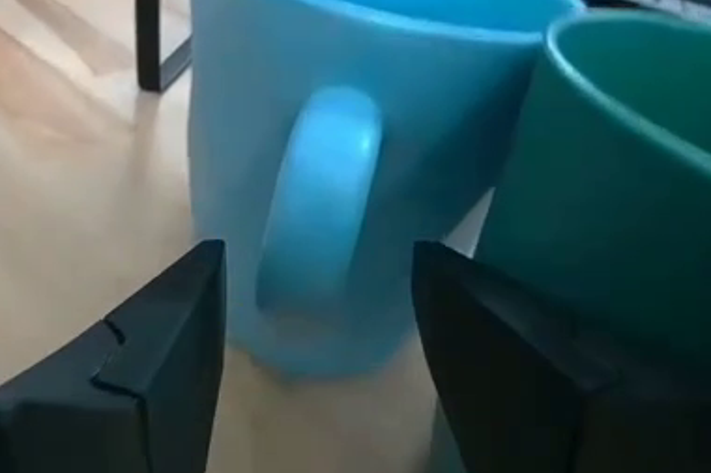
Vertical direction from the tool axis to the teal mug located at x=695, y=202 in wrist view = Up.
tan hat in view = 0.
